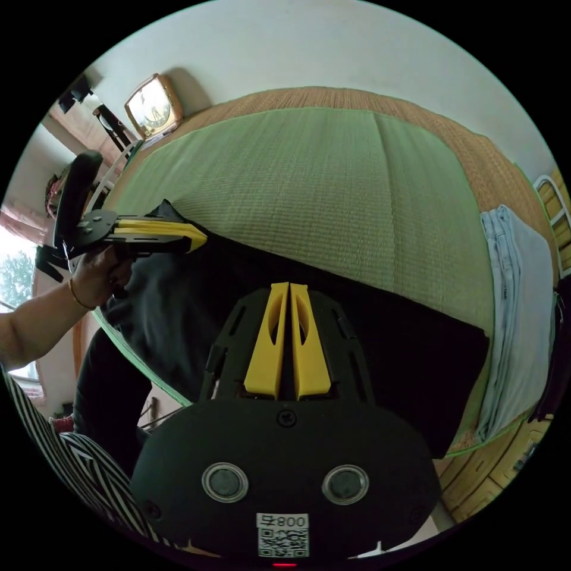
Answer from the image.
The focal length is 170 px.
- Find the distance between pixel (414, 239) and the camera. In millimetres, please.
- 210 mm.
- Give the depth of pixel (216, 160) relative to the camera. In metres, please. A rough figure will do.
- 0.34 m.
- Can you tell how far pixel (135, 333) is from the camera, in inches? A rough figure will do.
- 10 in.
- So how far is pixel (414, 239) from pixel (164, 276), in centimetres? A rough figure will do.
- 42 cm.
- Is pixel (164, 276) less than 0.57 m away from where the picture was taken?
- Yes.
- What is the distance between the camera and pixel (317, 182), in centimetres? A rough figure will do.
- 26 cm.
